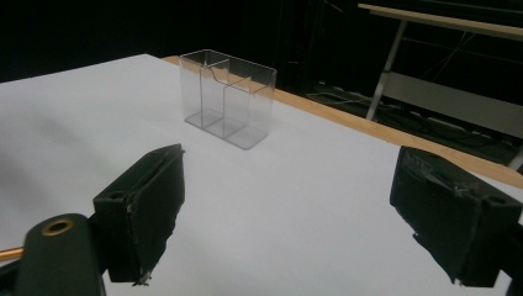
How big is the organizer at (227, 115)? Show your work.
True span ≈ 13.4 cm
Opposite edges: (182, 85), (270, 112)
Span in the image = √((270 - 182)² + (112 - 85)²) = 92 px
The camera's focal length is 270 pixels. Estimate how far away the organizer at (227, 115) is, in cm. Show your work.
Depth = focal length × true span / span in the image = 270 × 13.4 / 92 = 39.3 cm
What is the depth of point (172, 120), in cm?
42.3
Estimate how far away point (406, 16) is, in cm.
108.2
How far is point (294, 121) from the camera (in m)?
0.455
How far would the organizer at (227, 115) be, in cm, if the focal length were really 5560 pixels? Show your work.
Depth = focal length × true span / span in the image = 5560 × 13.4 / 92 = 809.8 cm
